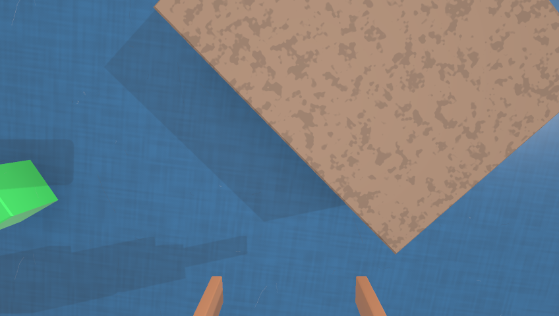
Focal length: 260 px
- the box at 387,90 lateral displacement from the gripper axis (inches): right: 1.6
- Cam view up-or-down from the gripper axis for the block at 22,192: up
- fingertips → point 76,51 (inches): 8.0
